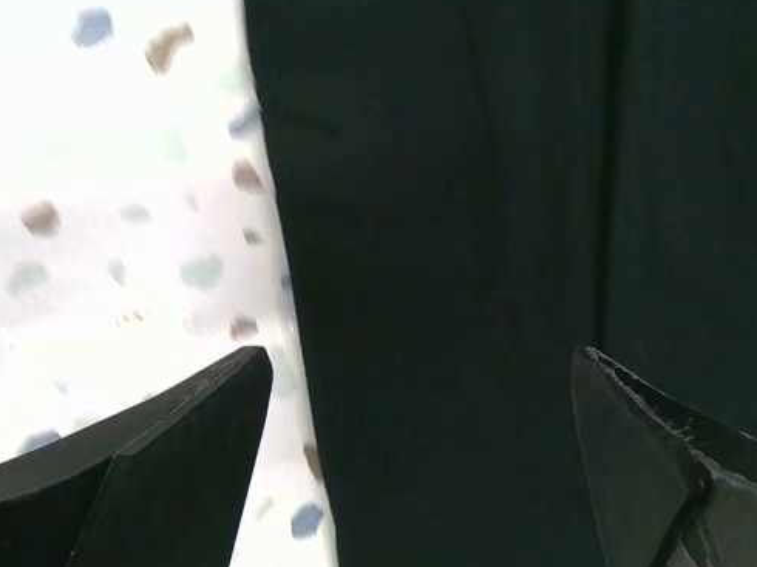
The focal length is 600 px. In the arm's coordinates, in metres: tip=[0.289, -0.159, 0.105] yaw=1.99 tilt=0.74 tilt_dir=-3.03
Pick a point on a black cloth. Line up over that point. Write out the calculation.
Black cloth: pixel (543, 102)
Going straight down, the gripper lands at: (366, 290)
Gap right in the image ≈ 0.069 m
Gap up in the image ≈ 0.072 m
Image right, in the arm's axes = (cos(yaw), sin(yaw)) = (cos(1.99), sin(1.99)) = (-0.407, 0.913)
Image up, in the arm's axes = (-sin(yaw), cos(yaw)) = (-0.913, -0.407)
Move = gap right * image right + gap up * image up = 0.069 * (-0.407, 0.913) + 0.072 * (-0.913, -0.407) = (-0.094, 0.034) m
Goal = tip + move = (0.289, -0.159) + (-0.094, 0.034) = (0.195, -0.125) m
Length of the move = sqrt((-0.094)^2 + 0.034^2) = 0.100 m
Lined up before the move (within 0.02 m)? 0.100 >= 0.02, so no
